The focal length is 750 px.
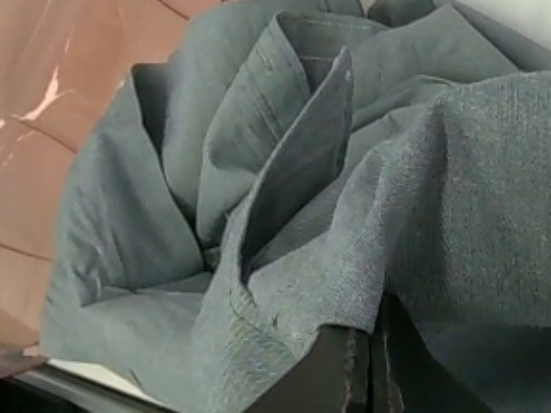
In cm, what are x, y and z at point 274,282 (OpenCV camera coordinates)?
(0.0, 1.6, 15.8)

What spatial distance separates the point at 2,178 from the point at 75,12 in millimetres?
153

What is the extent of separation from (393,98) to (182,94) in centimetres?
10.7

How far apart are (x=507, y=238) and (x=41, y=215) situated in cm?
53.2

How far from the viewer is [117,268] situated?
387mm

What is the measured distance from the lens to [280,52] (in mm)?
355

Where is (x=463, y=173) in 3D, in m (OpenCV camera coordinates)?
(0.038, -0.007, 0.149)

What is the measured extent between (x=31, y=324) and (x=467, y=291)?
453 mm

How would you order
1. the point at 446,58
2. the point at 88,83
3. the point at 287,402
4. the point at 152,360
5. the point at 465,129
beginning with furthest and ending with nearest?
1. the point at 88,83
2. the point at 446,58
3. the point at 152,360
4. the point at 465,129
5. the point at 287,402

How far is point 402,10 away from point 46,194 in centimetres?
34.1

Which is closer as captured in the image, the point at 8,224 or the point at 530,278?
the point at 530,278

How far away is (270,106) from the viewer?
0.357 m

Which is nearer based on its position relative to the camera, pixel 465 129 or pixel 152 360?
pixel 465 129

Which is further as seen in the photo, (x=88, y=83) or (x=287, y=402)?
(x=88, y=83)

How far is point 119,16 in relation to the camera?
613 mm

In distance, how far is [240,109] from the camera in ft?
1.172

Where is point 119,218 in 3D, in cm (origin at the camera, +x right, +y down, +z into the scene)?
(-7.6, 0.6, 38.8)

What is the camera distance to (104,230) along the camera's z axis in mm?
387

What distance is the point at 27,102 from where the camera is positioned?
667 mm

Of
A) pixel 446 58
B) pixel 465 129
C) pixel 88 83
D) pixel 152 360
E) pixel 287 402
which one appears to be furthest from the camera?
pixel 88 83

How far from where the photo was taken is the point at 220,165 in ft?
1.187

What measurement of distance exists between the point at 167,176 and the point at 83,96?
10.62 inches

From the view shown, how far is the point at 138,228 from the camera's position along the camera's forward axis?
0.390 metres
